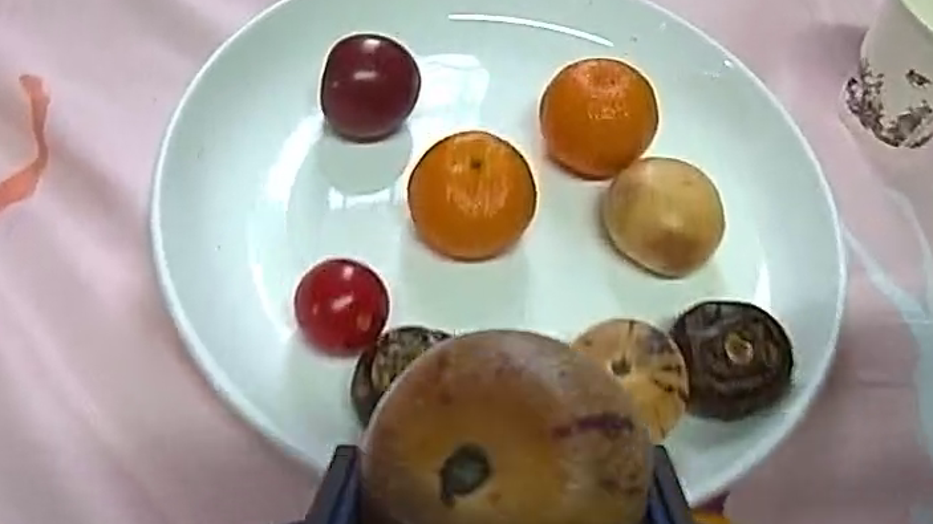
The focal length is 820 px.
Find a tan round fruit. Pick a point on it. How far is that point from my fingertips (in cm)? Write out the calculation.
Where the fingertips would meet: at (495, 471), depth ≈ 13.1 cm
Tan round fruit: at (665, 214), depth ≈ 28.9 cm
Forward = object depth - fingertip depth = 28.9 - 13.1 = 15.8 cm
Right of the fingertips ≈ 6.1 cm
Down from the fingertips ≈ -5.1 cm
Total distance = √(forward² + right² + down²) = √(15.8² + 6.1² + (-5.1)²) = 17.7 cm
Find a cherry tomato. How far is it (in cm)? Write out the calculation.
Position in the image: (341, 304)
Edge pixels: (325, 353), (355, 261)
Size in pixels = √((355 - 325)² + (353 - 261)²) = 97 px
Actual size ≈ 3.1 cm
Distance = focal length × actual size / size in pixels = 820 × 3.1 / 97 = 26.2 cm
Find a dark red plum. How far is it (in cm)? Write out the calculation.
Position in the image: (370, 88)
Edge pixels: (358, 144), (380, 35)
Size in pixels = √((380 - 358)² + (144 - 35)²) = 111 px
Actual size ≈ 4.3 cm
Distance = focal length × actual size / size in pixels = 820 × 4.3 / 111 = 31.8 cm
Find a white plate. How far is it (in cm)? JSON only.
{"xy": [259, 210], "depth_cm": 29.3}
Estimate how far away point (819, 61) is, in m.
0.40
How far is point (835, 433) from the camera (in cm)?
28.6
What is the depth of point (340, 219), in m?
0.30
